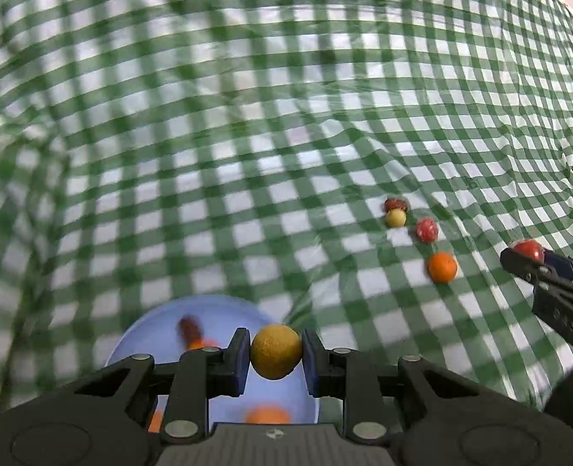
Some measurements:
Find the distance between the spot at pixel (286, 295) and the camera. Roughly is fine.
13 inches
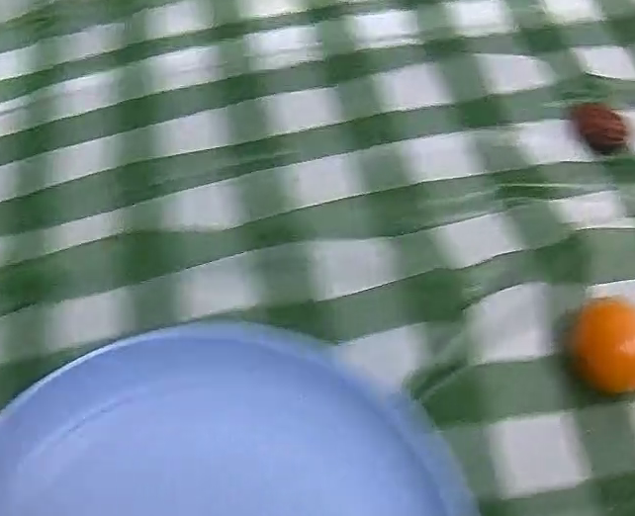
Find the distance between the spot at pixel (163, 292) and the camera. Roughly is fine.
13 inches
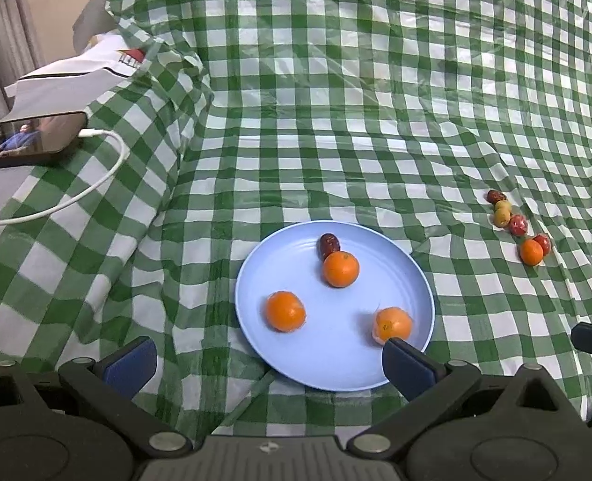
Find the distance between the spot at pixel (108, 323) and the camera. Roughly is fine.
9 inches
